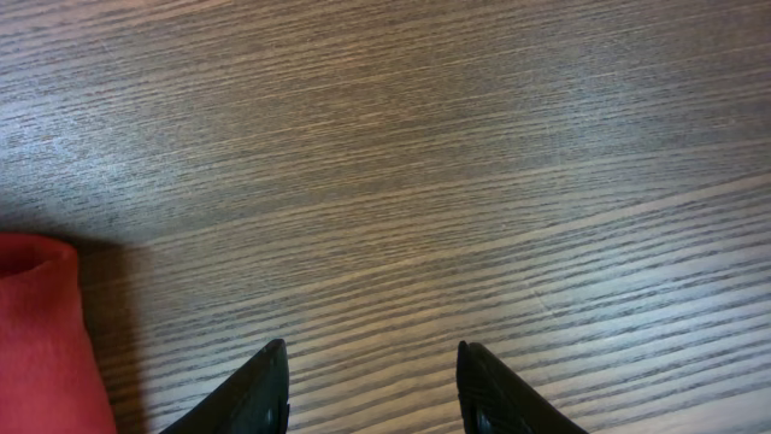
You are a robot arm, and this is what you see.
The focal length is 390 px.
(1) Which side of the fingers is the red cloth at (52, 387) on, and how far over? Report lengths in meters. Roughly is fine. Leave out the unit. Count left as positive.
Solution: 0.12
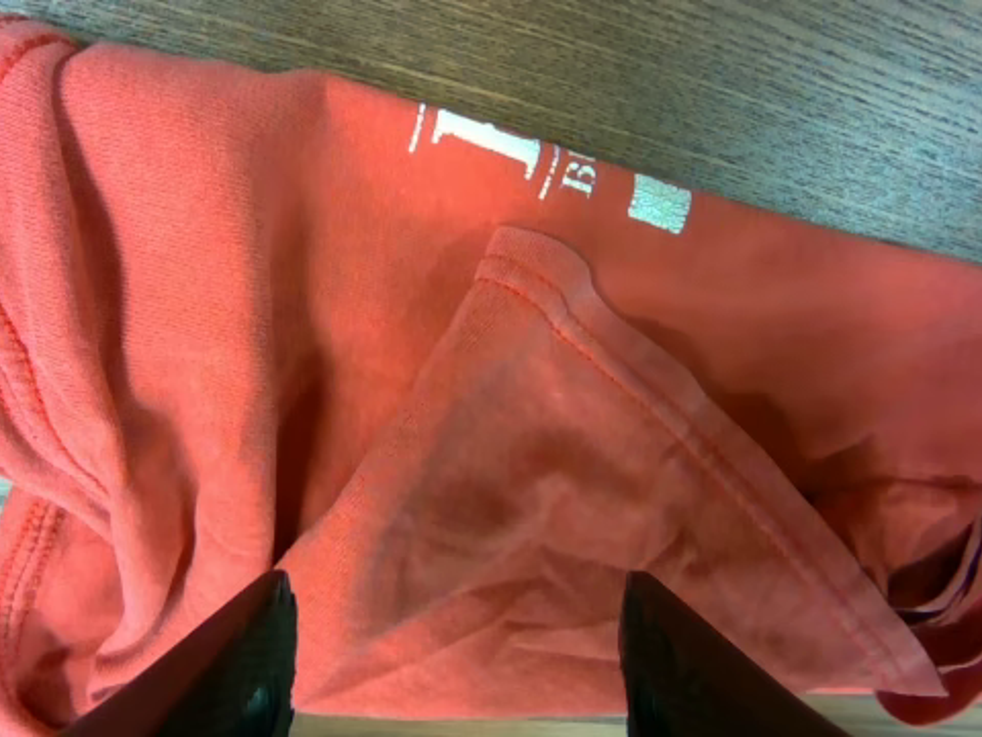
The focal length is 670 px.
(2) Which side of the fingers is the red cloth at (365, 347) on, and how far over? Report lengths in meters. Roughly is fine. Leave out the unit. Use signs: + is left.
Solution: 0.02
